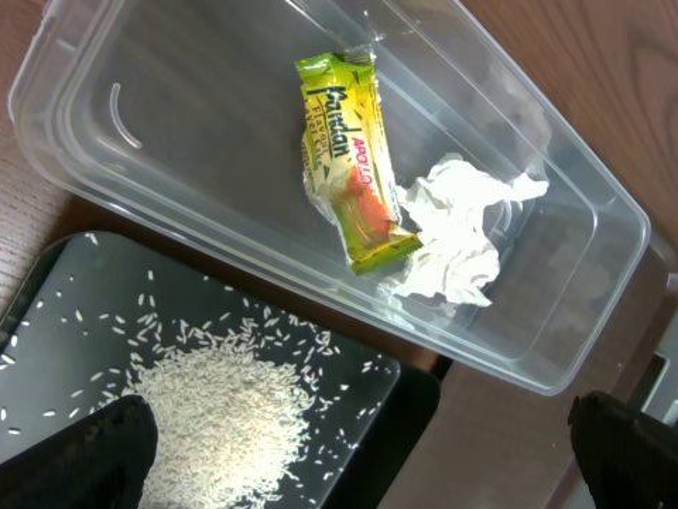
Query: Are my finger tips less than 4 in off from the snack wrapper near (351, 191)?
Result: nope
